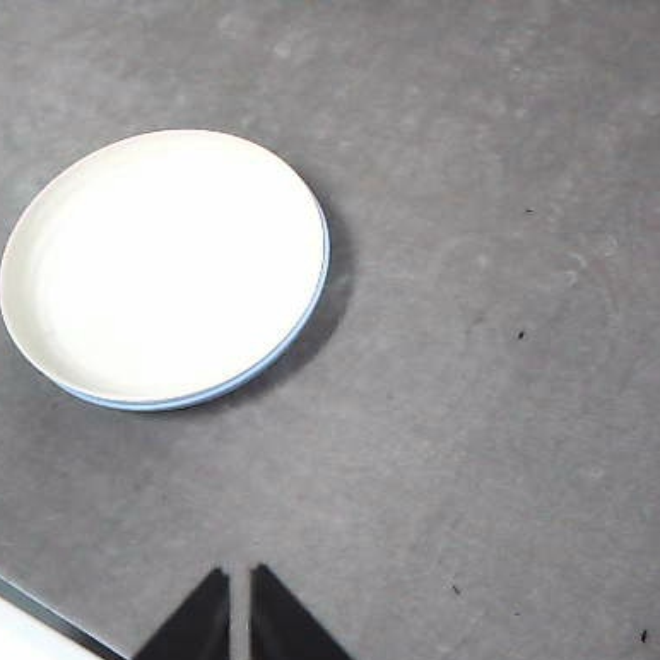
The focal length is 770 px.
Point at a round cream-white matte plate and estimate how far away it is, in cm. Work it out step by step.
Location: (166, 264)
Edges: (53, 378), (276, 156)
Apparent size = sqrt((276 - 53)^2 + (378 - 156)^2) = 315 px
Physical size: about 19.6 cm
Depth = focal length * physical size / apparent size = 770 * 19.6 / 315 = 47.9 cm
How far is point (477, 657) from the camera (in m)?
0.358
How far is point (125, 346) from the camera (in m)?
0.469
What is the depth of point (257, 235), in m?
0.483
